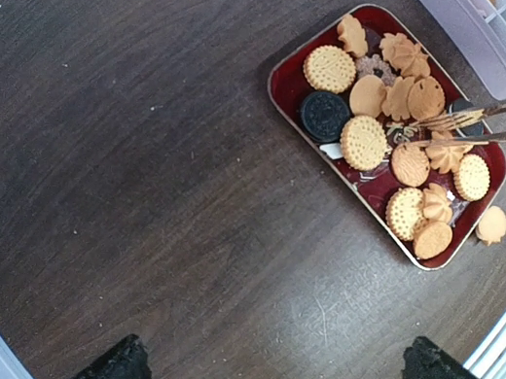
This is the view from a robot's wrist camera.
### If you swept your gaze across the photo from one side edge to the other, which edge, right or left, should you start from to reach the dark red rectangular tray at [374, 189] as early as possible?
right

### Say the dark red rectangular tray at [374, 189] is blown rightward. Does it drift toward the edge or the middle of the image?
the edge

